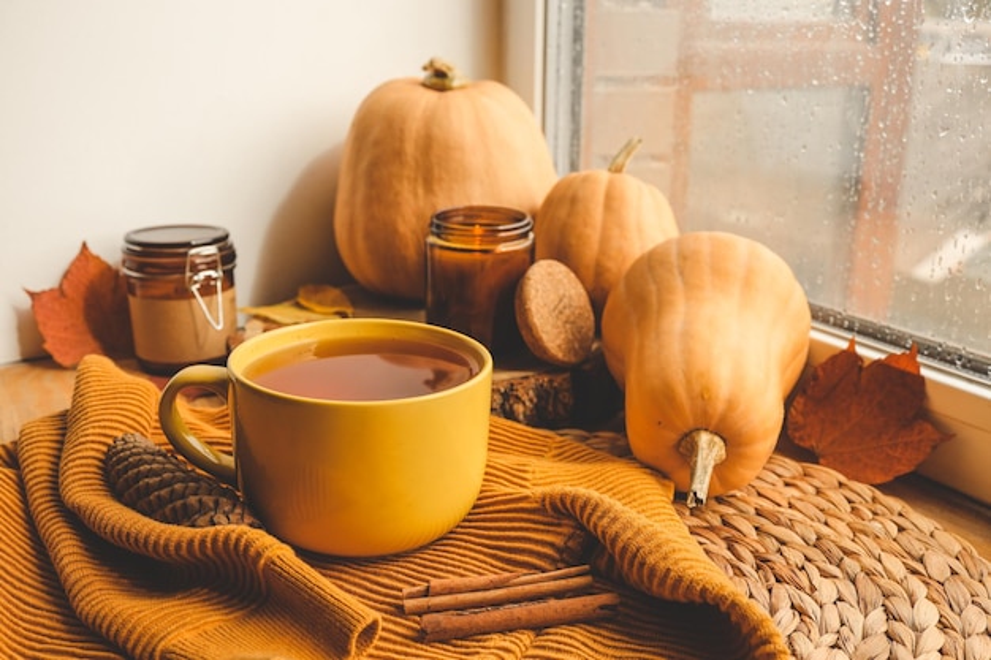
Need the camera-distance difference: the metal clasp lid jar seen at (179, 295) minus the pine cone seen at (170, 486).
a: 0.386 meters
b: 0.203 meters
b
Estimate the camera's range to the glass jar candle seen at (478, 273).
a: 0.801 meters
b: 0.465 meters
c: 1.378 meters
a
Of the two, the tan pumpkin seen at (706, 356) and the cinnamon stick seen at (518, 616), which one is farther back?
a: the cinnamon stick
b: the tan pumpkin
b
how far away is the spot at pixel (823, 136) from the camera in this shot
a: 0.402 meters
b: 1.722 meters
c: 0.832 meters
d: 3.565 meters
c
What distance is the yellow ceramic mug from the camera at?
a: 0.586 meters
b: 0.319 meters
a
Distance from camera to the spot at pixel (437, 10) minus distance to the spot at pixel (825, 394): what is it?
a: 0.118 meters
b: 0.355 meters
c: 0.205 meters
c
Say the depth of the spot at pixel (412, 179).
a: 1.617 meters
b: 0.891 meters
b
